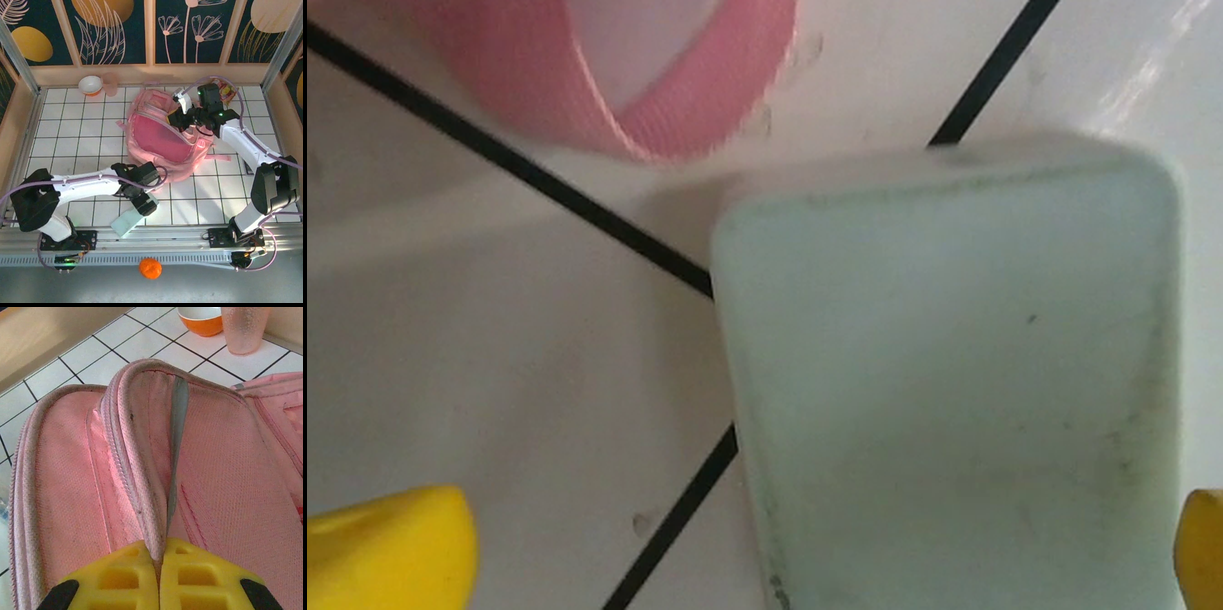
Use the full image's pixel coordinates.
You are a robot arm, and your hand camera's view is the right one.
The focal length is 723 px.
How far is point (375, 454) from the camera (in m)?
0.12
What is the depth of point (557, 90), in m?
0.10
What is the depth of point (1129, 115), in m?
0.12
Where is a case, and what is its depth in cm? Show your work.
Pixel: (962, 384)
Endpoints: (736, 412), (1182, 412)
Size in the image = 1182 - 736 = 446 px
True size ≈ 6.4 cm
Depth = focal length * true size / size in the image = 723 * 6.4 / 446 = 10.4 cm
